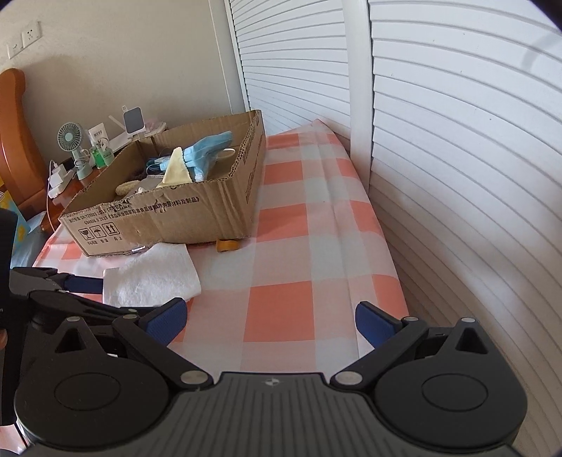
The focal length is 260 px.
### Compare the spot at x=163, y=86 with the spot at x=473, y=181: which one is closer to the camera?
spot at x=473, y=181

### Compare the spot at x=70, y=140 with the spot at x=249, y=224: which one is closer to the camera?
spot at x=249, y=224

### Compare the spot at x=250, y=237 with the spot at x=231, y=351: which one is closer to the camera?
spot at x=231, y=351

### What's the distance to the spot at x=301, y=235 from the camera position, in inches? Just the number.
10.4

